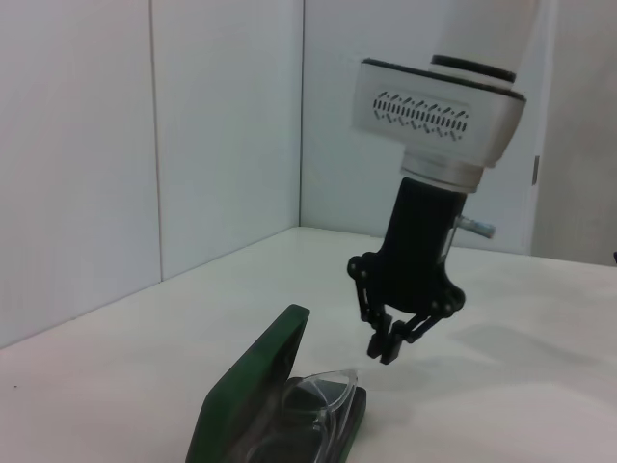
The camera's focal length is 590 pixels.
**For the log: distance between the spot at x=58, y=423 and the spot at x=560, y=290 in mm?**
about 602 millimeters

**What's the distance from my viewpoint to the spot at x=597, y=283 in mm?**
about 787 millimeters

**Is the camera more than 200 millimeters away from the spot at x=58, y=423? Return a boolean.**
true

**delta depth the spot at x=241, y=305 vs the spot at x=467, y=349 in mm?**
about 100 millimeters

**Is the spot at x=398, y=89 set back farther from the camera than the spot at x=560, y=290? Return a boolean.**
false

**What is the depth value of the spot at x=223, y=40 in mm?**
about 761 millimeters

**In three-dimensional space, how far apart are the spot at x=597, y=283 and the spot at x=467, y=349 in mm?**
about 320 millimeters

